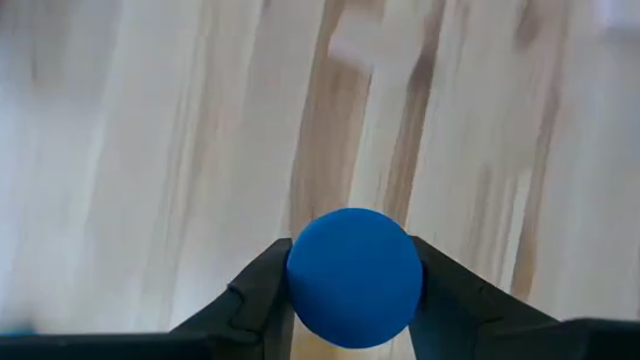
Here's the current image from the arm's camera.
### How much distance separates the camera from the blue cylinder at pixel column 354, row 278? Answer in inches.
3.3 inches, roughly.

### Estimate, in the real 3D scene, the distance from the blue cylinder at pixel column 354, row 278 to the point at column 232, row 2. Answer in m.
About 0.251 metres apart.

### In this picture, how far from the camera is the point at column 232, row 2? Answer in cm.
Depth: 27.2 centimetres.

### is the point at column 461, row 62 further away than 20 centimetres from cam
Yes

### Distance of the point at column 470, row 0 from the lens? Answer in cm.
Depth: 28.7 centimetres.

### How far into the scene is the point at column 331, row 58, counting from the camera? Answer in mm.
Looks like 277 millimetres.

